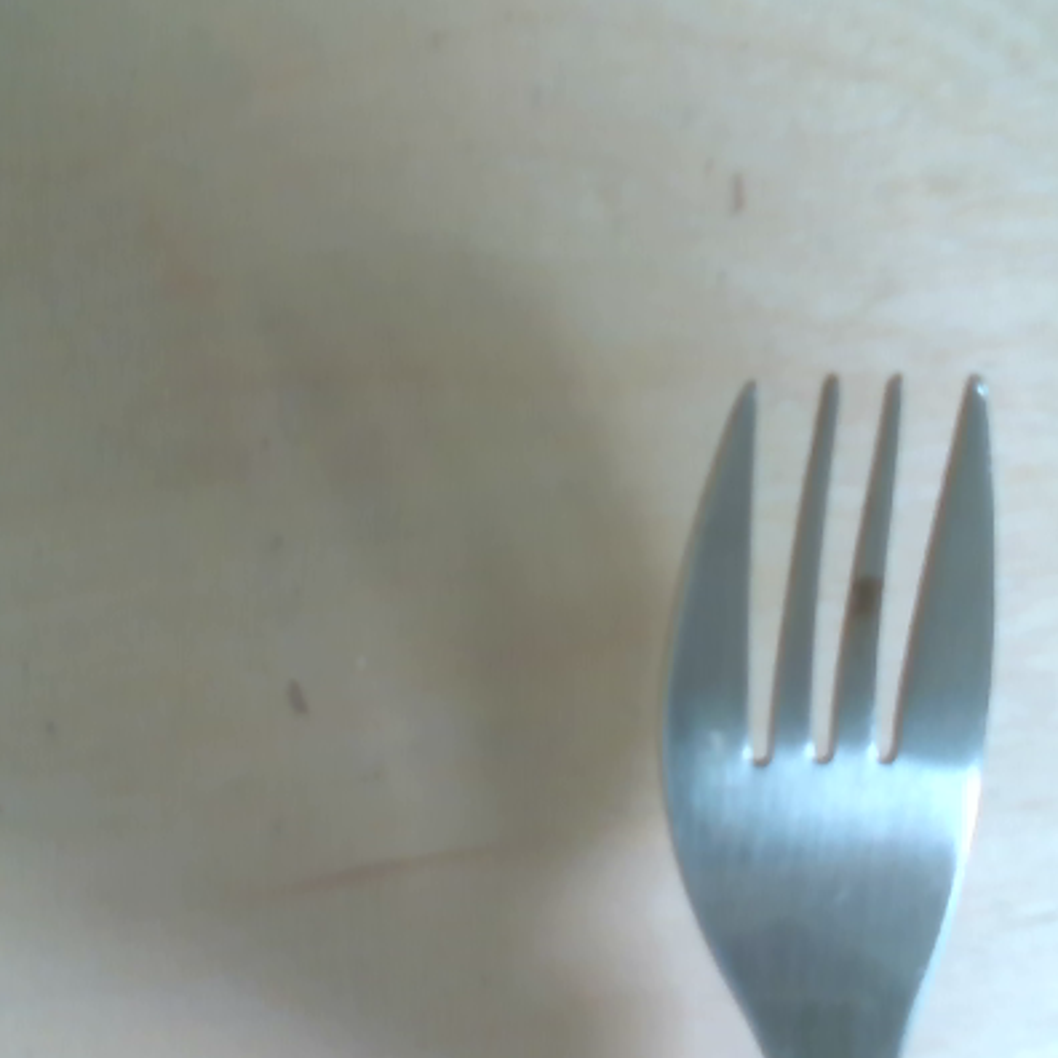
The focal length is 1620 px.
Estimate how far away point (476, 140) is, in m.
0.162
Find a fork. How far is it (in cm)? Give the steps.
Location: (818, 861)
Edge pixels: (665, 749), (979, 772)
Size in the image = √((979 − 665)² + (772 − 749)²) = 315 px
Actual size ≈ 2.7 cm
Depth = focal length × actual size / size in the image = 1620 × 2.7 / 315 = 13.9 cm
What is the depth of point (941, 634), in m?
0.146
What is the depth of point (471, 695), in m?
0.164
